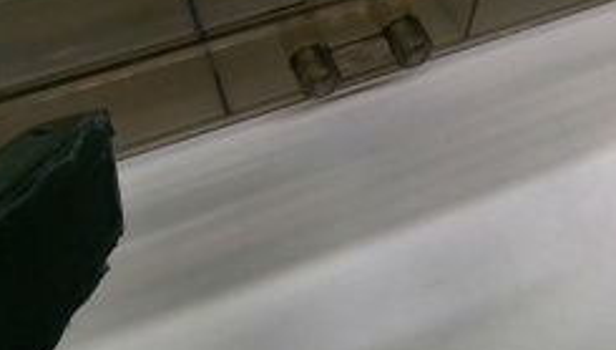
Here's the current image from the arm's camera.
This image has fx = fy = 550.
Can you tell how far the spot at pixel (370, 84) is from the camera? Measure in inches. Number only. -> 6.0
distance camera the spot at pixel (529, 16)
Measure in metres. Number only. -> 0.152
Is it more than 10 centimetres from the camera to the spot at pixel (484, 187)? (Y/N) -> Y
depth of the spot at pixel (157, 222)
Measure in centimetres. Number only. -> 13.9
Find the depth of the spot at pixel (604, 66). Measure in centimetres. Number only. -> 15.1
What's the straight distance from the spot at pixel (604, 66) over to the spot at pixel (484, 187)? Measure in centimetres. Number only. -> 5.6
